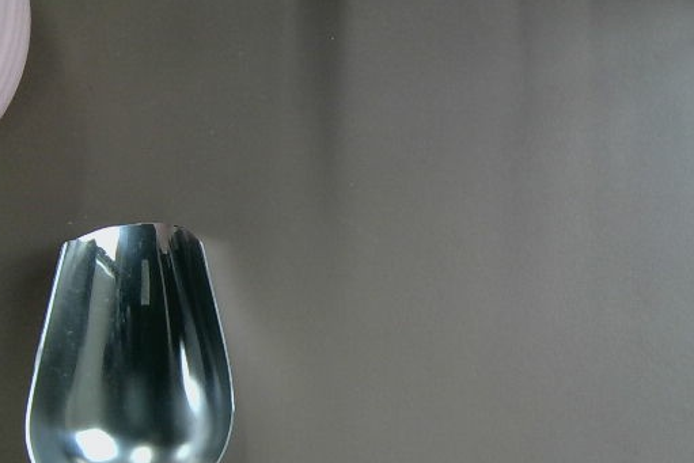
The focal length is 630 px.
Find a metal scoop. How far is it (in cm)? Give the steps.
Location: (131, 408)
Edges: (29, 404), (227, 439)
Size in the image = √((227 - 29)² + (439 - 404)²) = 201 px
Real size ≈ 9.7 cm
Depth = focal length × real size / size in the image = 630 × 9.7 / 201 = 30.4 cm
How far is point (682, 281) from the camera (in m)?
0.378
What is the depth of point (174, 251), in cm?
33.4
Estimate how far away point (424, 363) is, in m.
0.363
